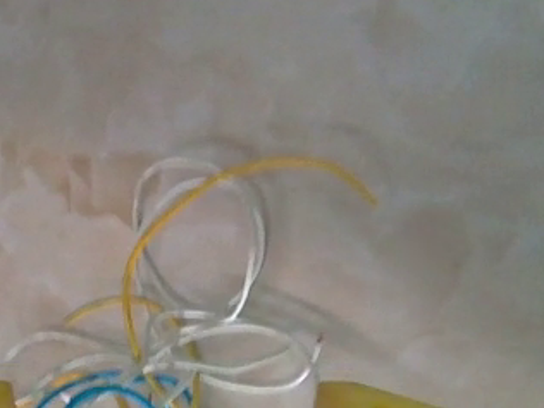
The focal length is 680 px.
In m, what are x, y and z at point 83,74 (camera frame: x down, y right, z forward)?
(-0.049, -0.071, 0.247)

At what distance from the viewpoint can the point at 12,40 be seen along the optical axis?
264 mm

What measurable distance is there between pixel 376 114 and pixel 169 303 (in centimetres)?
8.6

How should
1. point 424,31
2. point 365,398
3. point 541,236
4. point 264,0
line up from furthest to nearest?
point 264,0 → point 424,31 → point 541,236 → point 365,398

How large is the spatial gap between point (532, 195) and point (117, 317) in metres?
0.13

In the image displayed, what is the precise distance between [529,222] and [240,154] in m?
0.08

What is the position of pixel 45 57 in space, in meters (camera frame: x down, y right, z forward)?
(-0.058, -0.089, 0.255)

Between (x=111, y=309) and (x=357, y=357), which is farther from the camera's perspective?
(x=111, y=309)

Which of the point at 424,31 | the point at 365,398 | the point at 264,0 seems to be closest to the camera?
the point at 365,398

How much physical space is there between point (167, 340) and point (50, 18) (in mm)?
138

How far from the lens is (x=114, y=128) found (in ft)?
0.78

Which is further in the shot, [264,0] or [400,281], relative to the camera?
[264,0]

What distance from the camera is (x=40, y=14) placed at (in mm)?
262

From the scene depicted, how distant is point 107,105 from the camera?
240mm

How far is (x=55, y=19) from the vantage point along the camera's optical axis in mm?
258

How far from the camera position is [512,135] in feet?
0.62

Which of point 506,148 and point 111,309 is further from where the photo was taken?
point 111,309

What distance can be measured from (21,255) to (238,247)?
8.6cm

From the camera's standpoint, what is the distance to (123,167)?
0.761 ft

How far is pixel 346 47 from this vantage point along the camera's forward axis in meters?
0.21

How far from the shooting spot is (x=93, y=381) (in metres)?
0.22

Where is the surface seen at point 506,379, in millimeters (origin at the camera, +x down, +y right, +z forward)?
(43, 57, 180)

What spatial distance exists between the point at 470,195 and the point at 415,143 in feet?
0.07
